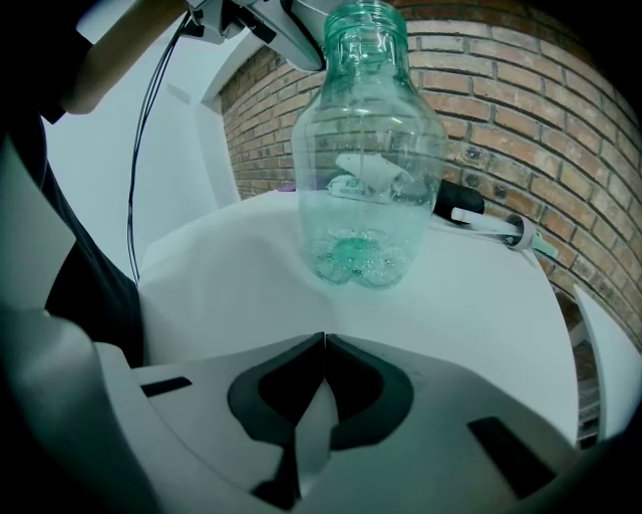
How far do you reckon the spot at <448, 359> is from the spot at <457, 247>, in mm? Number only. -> 175
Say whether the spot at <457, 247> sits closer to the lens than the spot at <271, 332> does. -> Nope
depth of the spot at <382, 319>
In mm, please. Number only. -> 118
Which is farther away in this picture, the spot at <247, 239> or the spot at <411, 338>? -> spot at <247, 239>
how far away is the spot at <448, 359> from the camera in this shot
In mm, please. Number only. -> 84
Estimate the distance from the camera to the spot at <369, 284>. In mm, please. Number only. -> 144
